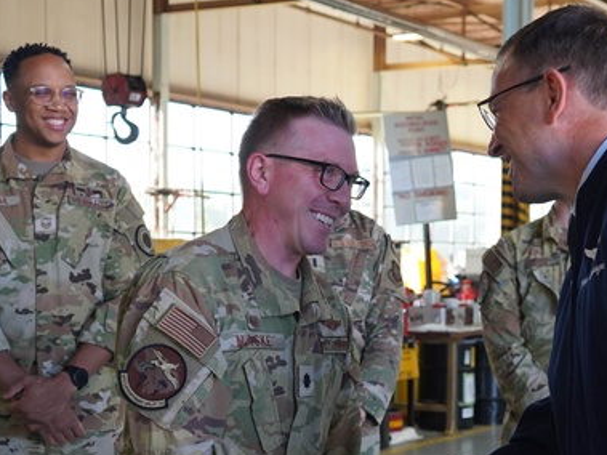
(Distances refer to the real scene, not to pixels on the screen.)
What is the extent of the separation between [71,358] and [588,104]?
2.13 meters

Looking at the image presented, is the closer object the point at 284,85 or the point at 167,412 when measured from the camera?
the point at 167,412

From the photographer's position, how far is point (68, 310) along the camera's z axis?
3.56 m

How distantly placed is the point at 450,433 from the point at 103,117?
12045 millimetres

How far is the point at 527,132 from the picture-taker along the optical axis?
6.02 ft

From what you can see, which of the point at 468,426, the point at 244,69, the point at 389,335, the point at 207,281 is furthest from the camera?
the point at 244,69

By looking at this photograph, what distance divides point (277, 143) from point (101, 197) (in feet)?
5.07

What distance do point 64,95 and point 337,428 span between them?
1.61 m

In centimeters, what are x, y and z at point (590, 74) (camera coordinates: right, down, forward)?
(42, -23, 178)

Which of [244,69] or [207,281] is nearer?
[207,281]

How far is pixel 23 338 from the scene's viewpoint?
11.6 ft

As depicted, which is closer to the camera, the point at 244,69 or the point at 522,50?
the point at 522,50

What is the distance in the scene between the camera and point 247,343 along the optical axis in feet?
7.07

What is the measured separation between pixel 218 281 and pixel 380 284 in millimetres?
1209

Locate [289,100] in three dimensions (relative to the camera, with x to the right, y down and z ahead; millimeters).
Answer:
(-23, -234, 2304)

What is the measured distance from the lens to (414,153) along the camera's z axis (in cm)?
852

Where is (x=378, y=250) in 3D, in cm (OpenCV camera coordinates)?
(22, 7, 351)

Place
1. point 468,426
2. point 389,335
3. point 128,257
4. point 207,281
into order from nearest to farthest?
point 207,281 < point 389,335 < point 128,257 < point 468,426

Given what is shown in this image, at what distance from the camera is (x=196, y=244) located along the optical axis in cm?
222

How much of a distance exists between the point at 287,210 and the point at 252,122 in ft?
0.60

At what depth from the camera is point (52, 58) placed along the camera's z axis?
11.8ft

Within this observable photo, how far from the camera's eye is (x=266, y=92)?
2345 cm

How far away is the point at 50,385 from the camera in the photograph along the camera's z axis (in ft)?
11.0
